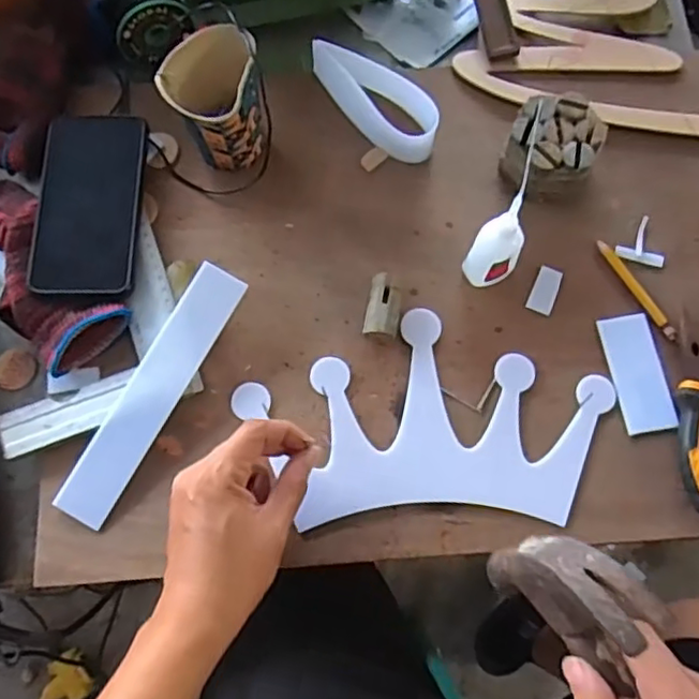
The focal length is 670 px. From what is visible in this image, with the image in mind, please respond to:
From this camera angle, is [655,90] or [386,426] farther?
[655,90]

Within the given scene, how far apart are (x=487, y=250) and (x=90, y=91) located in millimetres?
378

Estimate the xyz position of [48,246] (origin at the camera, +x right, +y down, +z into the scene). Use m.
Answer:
(-0.239, -0.082, 0.532)

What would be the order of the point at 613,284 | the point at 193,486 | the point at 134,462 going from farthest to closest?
1. the point at 613,284
2. the point at 134,462
3. the point at 193,486

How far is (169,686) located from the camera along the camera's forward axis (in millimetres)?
367

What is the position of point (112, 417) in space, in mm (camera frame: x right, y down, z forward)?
(-176, 50, 496)

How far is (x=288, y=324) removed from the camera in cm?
53.1

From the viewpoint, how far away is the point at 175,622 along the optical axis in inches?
15.09

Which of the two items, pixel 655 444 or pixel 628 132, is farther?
pixel 628 132

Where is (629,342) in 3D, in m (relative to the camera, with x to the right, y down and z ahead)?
(0.220, -0.005, 0.524)

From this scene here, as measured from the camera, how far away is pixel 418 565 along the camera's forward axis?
46.29 inches

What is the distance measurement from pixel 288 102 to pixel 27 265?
26.0 cm

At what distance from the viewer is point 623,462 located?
500 millimetres

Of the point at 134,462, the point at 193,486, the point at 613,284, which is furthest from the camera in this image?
the point at 613,284

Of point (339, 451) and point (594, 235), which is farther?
point (594, 235)

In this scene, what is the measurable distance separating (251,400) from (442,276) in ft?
0.605

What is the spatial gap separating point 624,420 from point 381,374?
18.8cm

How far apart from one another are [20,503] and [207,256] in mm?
246

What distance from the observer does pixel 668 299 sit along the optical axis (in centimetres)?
53.1

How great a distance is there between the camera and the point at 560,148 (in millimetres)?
520

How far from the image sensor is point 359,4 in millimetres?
636

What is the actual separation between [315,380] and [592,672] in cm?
26.7

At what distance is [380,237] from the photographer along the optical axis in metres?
0.555
